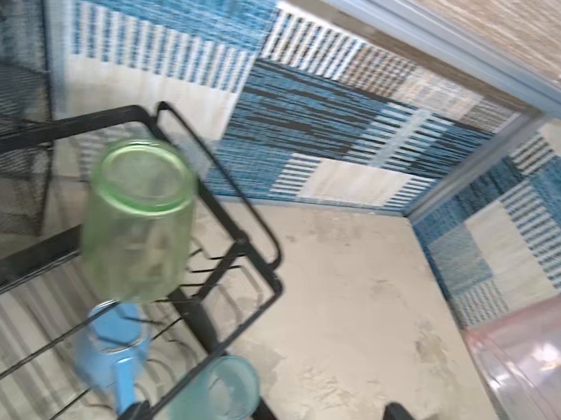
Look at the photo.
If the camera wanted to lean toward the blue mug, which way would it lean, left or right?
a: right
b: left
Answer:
b
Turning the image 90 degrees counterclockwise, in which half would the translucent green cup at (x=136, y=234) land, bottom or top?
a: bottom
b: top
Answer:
a
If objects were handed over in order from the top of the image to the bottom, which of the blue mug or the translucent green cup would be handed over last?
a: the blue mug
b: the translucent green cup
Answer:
a
